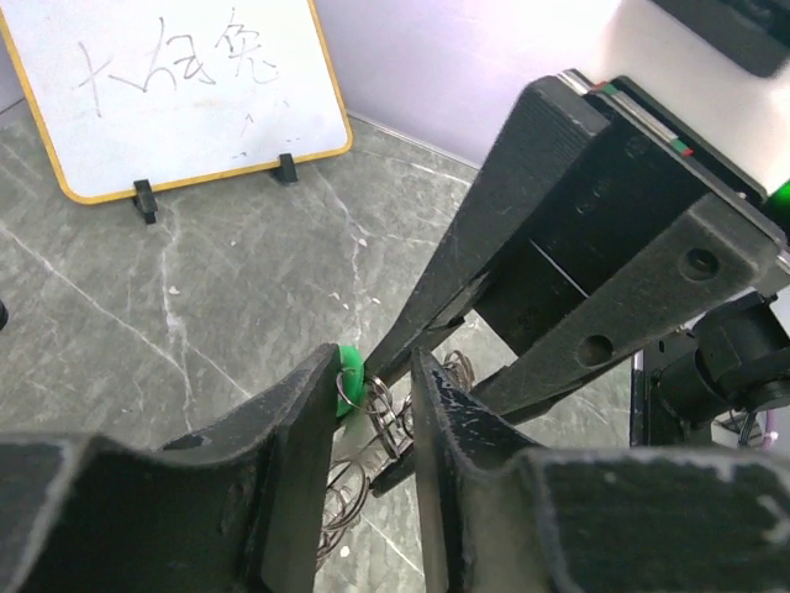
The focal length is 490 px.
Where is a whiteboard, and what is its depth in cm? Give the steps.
Location: (170, 93)
Endpoints: (31, 105), (324, 45)
Size in pixels = sqrt((324 - 31)^2 + (105 - 45)^2) = 299 px
Actual size: about 29.6 cm
Distance = focal length * actual size / size in pixels = 490 * 29.6 / 299 = 48.5 cm
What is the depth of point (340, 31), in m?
0.620
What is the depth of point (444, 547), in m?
0.062
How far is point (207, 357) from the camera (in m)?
0.409
